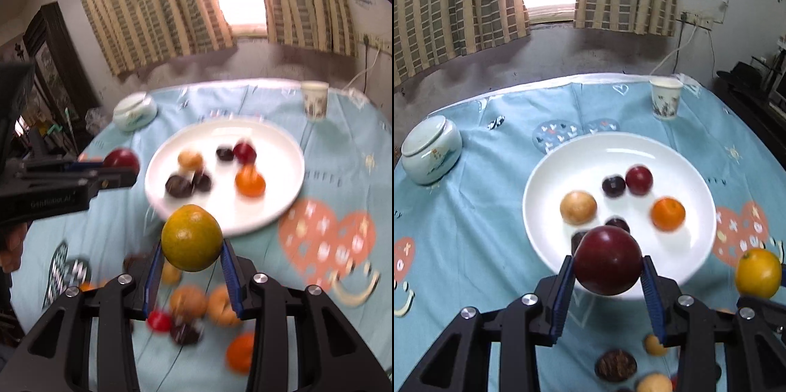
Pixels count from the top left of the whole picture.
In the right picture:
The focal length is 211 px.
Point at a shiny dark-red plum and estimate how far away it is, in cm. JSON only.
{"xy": [607, 260], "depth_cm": 10.3}
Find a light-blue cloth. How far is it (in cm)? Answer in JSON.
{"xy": [476, 202], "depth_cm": 27.6}
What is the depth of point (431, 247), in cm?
22.5
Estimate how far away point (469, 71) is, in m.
0.679
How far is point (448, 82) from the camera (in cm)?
66.3
